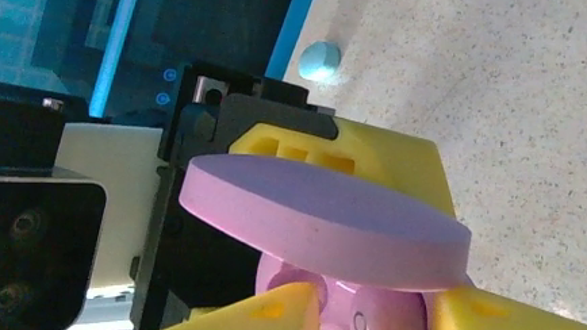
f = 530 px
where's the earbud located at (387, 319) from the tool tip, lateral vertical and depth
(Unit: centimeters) 0.2cm to the right, 0.6cm down, 0.3cm forward.
